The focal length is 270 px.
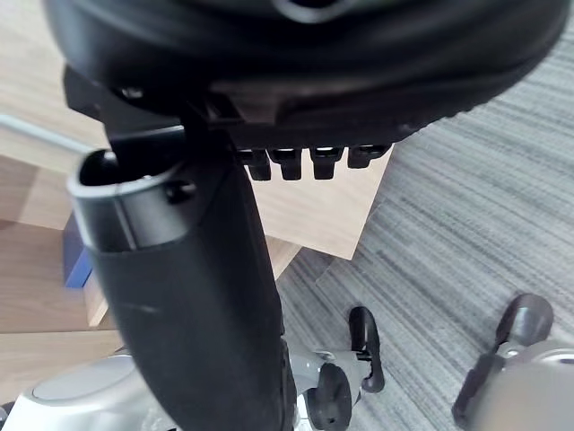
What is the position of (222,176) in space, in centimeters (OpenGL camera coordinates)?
(-1.6, 1.0, -6.1)

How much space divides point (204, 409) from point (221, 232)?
0.05 meters

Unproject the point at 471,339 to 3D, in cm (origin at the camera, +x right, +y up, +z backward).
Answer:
(36.0, -24.3, -54.6)

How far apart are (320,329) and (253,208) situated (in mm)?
751

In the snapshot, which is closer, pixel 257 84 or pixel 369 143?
pixel 257 84

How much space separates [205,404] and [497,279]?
0.65m

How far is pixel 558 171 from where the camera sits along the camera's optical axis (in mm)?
529

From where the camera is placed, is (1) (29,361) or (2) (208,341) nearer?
(2) (208,341)

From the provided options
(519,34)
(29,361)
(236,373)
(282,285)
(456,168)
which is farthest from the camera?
(282,285)

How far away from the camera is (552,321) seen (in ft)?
1.57

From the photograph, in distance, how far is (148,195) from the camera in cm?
4.9

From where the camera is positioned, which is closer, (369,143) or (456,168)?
(369,143)

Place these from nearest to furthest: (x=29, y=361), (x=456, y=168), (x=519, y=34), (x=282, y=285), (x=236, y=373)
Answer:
(x=519, y=34), (x=236, y=373), (x=29, y=361), (x=456, y=168), (x=282, y=285)

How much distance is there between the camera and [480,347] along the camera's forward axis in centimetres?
53.5

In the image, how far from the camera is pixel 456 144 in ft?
2.17

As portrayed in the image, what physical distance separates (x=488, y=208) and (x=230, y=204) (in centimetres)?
67.9

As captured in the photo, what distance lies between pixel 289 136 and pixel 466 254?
643mm

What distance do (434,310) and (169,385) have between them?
0.65 m

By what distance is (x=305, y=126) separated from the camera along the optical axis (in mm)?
67

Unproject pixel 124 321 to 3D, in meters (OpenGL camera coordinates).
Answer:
(-0.036, -0.022, -0.057)

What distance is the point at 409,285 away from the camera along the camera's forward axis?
2.104ft

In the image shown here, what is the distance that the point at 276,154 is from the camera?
12.1 centimetres

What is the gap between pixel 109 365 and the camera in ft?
0.81
